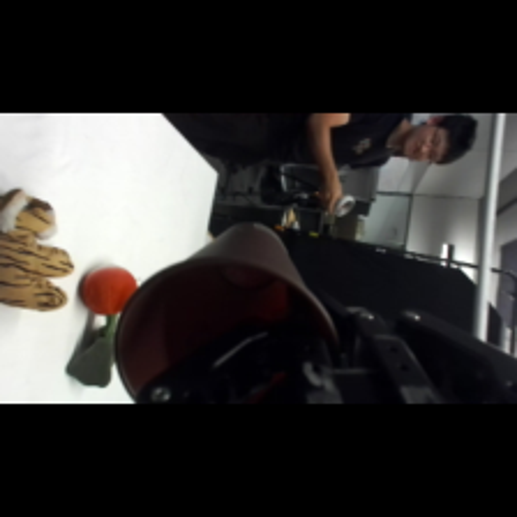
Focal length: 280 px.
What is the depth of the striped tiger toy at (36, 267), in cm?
31.3
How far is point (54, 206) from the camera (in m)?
0.377
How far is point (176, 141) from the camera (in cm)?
60.8
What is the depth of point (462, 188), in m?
3.629
